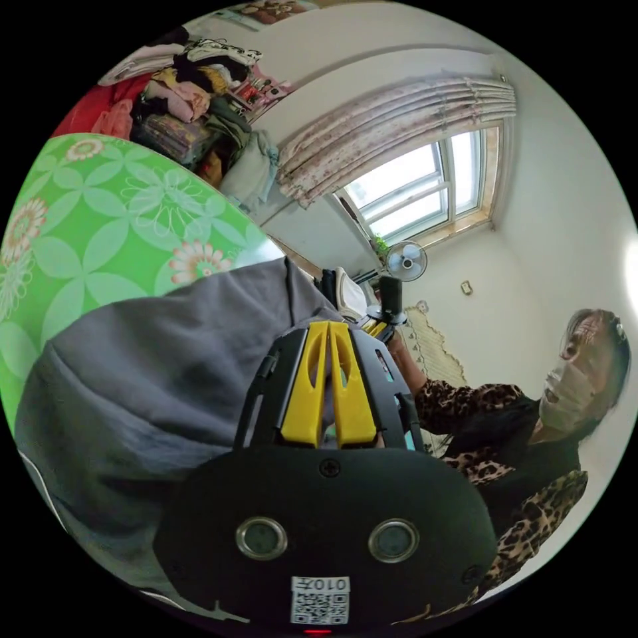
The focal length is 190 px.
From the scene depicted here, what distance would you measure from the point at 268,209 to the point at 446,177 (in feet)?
6.877

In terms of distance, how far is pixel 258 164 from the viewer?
2.813 ft

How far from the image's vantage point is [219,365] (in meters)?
0.151

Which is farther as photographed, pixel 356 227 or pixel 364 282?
pixel 364 282

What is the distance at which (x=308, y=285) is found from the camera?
35.2 centimetres

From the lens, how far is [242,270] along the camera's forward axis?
0.736ft

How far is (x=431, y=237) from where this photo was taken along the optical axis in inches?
89.25

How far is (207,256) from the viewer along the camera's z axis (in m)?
0.183

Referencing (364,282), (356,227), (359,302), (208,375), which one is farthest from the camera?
(364,282)

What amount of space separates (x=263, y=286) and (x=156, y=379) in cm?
18.0

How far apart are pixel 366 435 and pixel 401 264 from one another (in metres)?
2.268

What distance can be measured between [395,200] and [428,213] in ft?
2.157

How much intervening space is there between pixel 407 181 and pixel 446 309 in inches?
68.37

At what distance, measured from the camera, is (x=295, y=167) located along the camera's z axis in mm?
1025

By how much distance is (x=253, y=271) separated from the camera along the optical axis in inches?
9.51

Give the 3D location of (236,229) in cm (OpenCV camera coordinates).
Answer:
(-12.8, -14.5, 24.5)

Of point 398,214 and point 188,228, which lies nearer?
point 188,228

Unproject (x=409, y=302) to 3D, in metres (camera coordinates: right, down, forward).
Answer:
(1.300, -0.341, 2.569)

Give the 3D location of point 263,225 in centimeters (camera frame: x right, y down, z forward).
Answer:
(-55.6, -96.1, 159.8)

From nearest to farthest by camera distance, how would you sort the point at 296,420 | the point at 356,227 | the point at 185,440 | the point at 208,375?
1. the point at 296,420
2. the point at 185,440
3. the point at 208,375
4. the point at 356,227

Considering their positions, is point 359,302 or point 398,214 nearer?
point 359,302

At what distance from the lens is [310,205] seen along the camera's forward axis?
1381 millimetres

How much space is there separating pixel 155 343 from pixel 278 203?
168.7 centimetres
